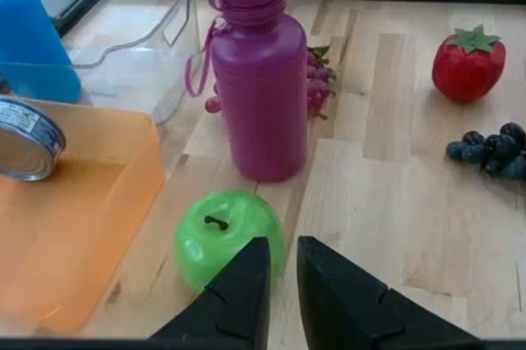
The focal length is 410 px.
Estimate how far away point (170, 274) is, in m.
0.334
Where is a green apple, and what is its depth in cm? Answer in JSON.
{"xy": [231, 218], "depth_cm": 28.1}
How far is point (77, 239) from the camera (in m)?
0.366
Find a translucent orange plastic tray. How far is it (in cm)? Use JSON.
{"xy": [18, 243], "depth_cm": 37.2}
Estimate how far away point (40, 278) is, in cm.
34.5
